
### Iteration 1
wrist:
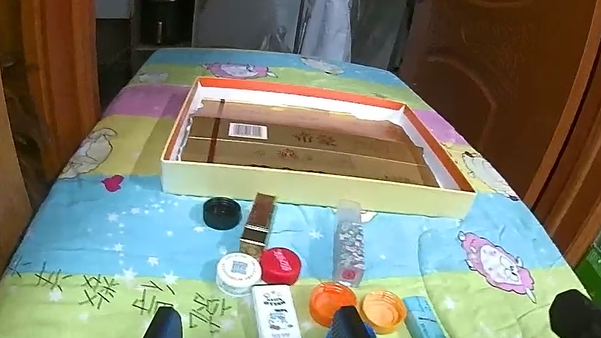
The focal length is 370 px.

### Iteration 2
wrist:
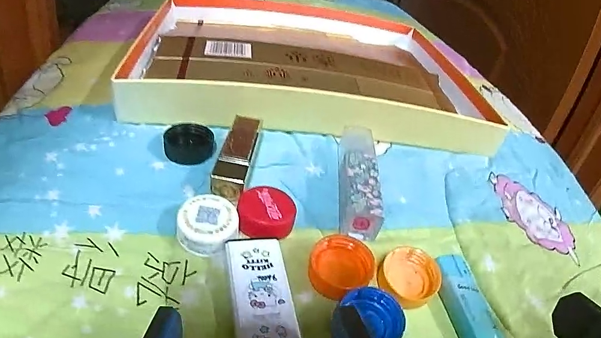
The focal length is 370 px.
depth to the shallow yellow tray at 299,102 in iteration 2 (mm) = 227
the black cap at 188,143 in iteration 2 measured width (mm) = 31
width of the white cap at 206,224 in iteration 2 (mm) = 29
